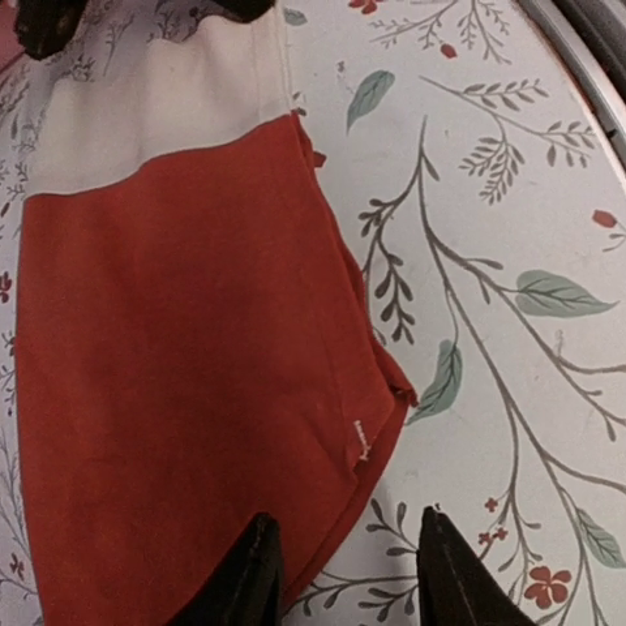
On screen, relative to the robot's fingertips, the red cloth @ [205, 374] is higher.
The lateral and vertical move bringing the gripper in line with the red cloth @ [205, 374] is 5 cm to the left and 1 cm up.
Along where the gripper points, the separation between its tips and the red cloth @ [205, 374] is 6 cm.
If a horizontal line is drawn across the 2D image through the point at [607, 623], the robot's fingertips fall above it.
